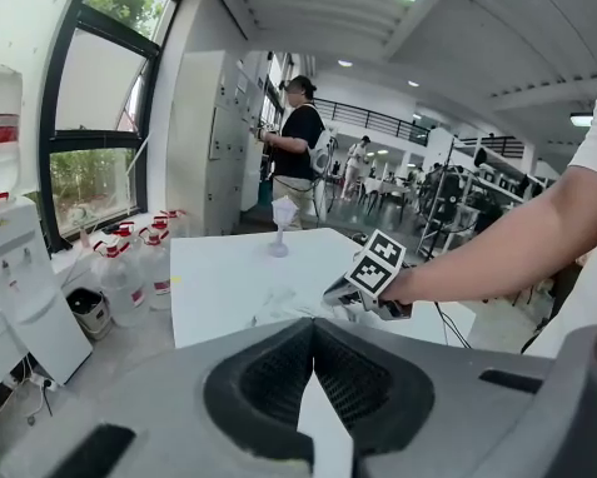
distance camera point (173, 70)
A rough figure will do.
1.1 m
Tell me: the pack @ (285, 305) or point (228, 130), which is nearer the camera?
the pack @ (285, 305)
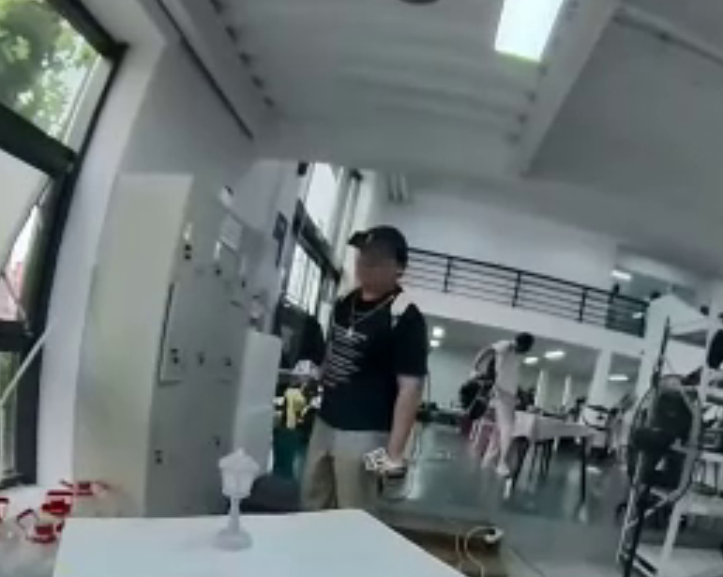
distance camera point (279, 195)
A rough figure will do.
4.2 m
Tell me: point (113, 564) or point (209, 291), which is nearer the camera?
point (113, 564)
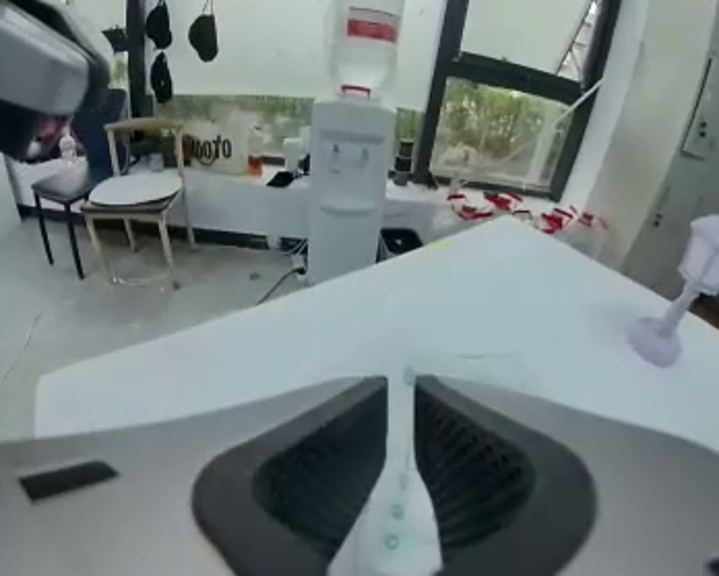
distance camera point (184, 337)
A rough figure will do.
0.3 m
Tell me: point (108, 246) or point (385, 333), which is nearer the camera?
point (385, 333)
